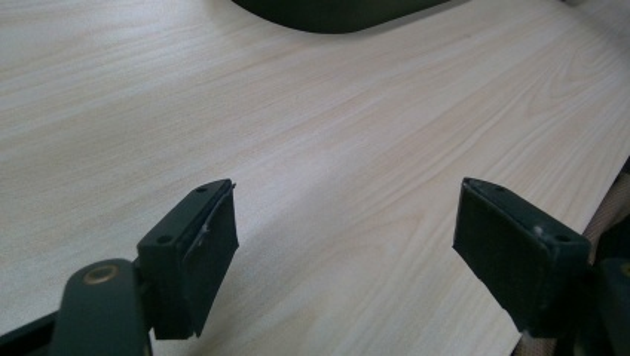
Please tell me the depth of the surface at [94, 36] as seen from the camera.
161 mm

Say the depth of the surface at [244, 321].
120 mm

Can you tell how far the surface at [251, 95] is from the camera?
171 mm

